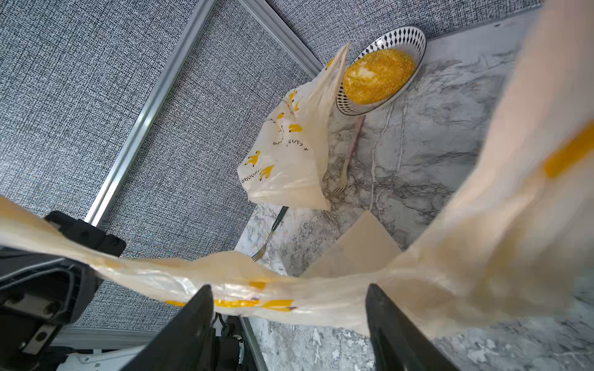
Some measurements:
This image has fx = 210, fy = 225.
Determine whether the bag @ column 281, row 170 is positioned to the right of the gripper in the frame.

no

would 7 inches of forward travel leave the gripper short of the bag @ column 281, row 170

yes

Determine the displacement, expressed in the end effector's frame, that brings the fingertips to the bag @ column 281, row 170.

left by 0.8 inches; down by 3.6 inches; forward by 13.4 inches

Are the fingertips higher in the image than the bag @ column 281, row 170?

no

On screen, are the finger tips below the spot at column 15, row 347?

no

